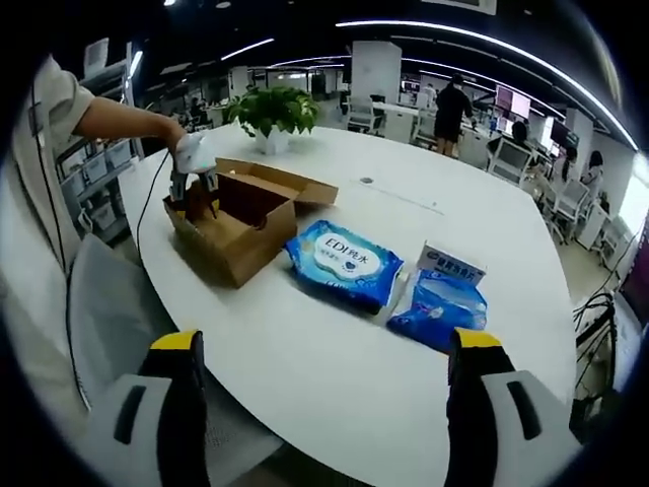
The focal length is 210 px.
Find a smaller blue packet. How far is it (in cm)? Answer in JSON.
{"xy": [438, 309], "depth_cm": 23.6}
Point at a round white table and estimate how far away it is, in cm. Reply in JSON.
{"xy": [406, 391], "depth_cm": 20.2}
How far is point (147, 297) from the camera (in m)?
0.288
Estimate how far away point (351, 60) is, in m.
4.158
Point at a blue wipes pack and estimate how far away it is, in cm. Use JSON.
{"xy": [343, 262], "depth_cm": 32.3}
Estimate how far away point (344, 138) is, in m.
1.017
